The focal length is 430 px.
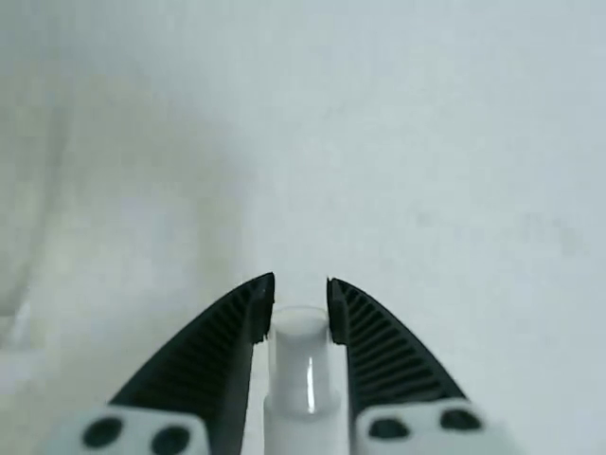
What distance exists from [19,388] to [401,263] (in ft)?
0.565

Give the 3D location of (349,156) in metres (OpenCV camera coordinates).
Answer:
(0.017, -0.031, 0.185)

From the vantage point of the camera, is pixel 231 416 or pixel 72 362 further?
pixel 72 362

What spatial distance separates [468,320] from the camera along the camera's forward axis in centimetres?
21.1

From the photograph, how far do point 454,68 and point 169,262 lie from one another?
0.479ft

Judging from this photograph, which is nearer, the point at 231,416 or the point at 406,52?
the point at 231,416

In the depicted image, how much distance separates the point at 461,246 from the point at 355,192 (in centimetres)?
5.9

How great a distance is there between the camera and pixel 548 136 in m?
0.199

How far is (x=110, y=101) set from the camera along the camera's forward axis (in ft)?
0.527

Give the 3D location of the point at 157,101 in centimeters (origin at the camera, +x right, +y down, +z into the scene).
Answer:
(-5.9, -4.8, 16.4)

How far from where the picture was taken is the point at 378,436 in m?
0.073

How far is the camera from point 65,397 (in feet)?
0.591

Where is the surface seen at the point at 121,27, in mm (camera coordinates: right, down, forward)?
(-69, -73, 156)

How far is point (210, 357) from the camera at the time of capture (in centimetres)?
9.4

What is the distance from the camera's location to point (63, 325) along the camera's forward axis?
17.4cm

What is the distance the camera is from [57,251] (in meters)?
0.168

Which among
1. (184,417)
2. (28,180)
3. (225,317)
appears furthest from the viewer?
(28,180)

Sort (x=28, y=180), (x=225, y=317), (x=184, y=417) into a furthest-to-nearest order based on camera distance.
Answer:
(x=28, y=180), (x=225, y=317), (x=184, y=417)

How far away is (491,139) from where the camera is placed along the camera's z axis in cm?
19.4

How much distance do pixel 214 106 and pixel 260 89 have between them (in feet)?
0.065

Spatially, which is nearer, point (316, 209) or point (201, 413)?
point (201, 413)

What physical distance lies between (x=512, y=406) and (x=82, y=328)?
0.212 meters
